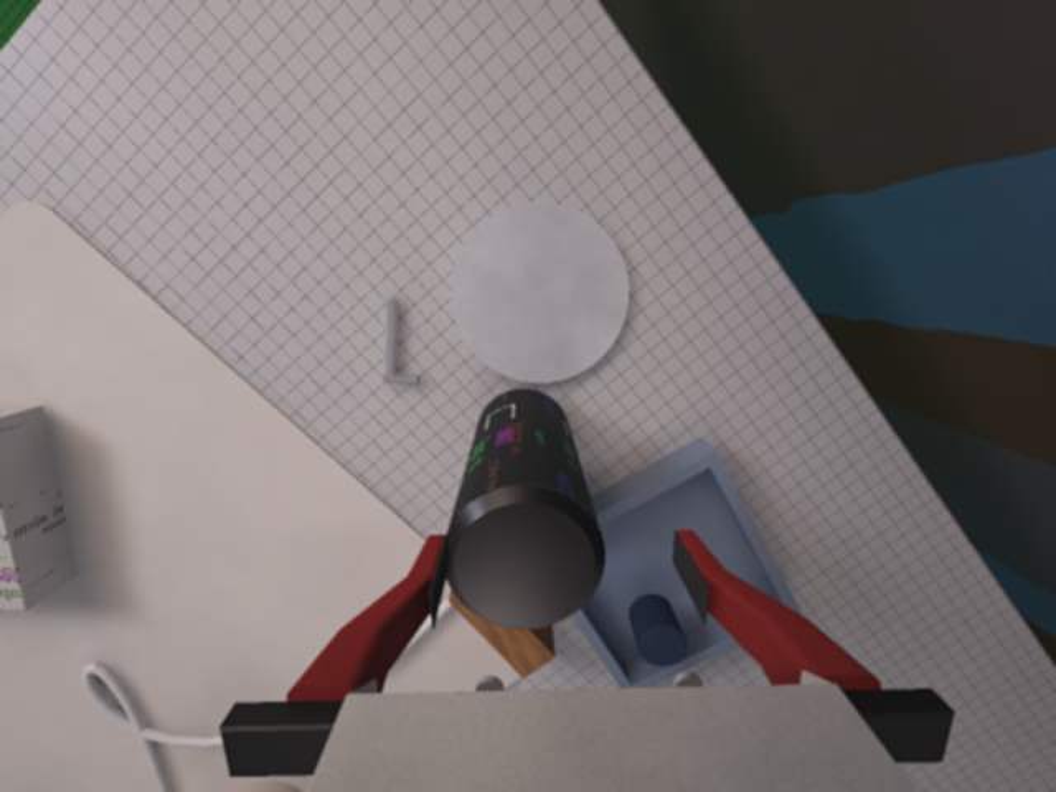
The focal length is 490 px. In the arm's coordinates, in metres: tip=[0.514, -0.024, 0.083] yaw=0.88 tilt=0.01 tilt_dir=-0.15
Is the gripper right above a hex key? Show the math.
Hex key: at (393, 347)
Spot straight below the gripper: (559, 539)
Gap right in the picture ≈ -0.081 m
Gap up in the picture ≈ 0.041 m
Picture right, in the arm's axes = (cos(yaw), sin(yaw)) = (cos(0.88), sin(0.88)) = (0.637, 0.771)
Picture up, in the arm's axes = (-sin(yaw), cos(yaw)) = (-0.771, 0.637)
Move = gap right × picture right + gap up × picture up = -0.081 × (0.637, 0.771) + 0.041 × (-0.771, 0.637) = (-0.083, -0.036) m
New position = tip + move = (0.514, -0.024) + (-0.083, -0.036) = (0.431, -0.060) m
Distance to move = √((-0.083)² + (-0.036)²) = 0.090 m
Lined up (within 0.02 m)? 0.090 ≥ 0.02, so no
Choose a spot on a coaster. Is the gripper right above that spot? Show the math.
Coaster: at (540, 292)
Spot straight below the gripper: (559, 539)
Gap right in the picture ≈ -0.001 m
Gap up in the picture ≈ 0.069 m
Picture right, in the arm's axes = (cos(yaw), sin(yaw)) = (cos(0.88), sin(0.88)) = (0.637, 0.771)
Picture up, in the arm's axes = (-sin(yaw), cos(yaw)) = (-0.771, 0.637)
Move = gap right × picture right + gap up × picture up = -0.001 × (0.637, 0.771) + 0.069 × (-0.771, 0.637) = (-0.054, 0.043) m
New position = tip + move = (0.514, -0.024) + (-0.054, 0.043) = (0.460, 0.019) m
Distance to move = √((-0.054)² + 0.043²) = 0.069 m
Lined up (within 0.02 m)? 0.069 ≥ 0.02, so no
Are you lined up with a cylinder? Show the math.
Cylinder: at (657, 631)
Spot straight below the gripper: (559, 539)
Gap right in the picture ≈ 0.065 m
Gap up in the picture ≈ -0.120 m
Picture right, in the arm's axes = (cos(yaw), sin(yaw)) = (cos(0.88), sin(0.88)) = (0.637, 0.771)
Picture up, in the arm's axes = (-sin(yaw), cos(yaw)) = (-0.771, 0.637)
Move = gap right × picture right + gap up × picture up = 0.065 × (0.637, 0.771) + (-0.120) × (-0.771, 0.637) = (0.134, -0.026) m
New position = tip + move = (0.514, -0.024) + (0.134, -0.026) = (0.648, -0.050) m
Distance to move = √(0.134² + (-0.026)²) = 0.136 m
Lined up (within 0.02 m)? 0.136 ≥ 0.02, so no
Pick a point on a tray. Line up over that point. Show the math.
Tray: at (650, 556)
Spot straight below the gripper: (559, 539)
Gap right in the picture ≈ 0.067 m
Gap up in the picture ≈ -0.092 m
Picture right, in the arm's axes = (cos(yaw), sin(yaw)) = (cos(0.88), sin(0.88)) = (0.637, 0.771)
Picture up, in the arm's axes = (-sin(yaw), cos(yaw)) = (-0.771, 0.637)
Move = gap right × picture right + gap up × picture up = 0.067 × (0.637, 0.771) + (-0.092) × (-0.771, 0.637) = (0.114, -0.007) m
New position = tip + move = (0.514, -0.024) + (0.114, -0.007) = (0.628, -0.031) m
Distance to move = √(0.114² + (-0.007)²) = 0.114 m
Lined up before the move (within 0.02 m)? 0.114 ≥ 0.02, so no
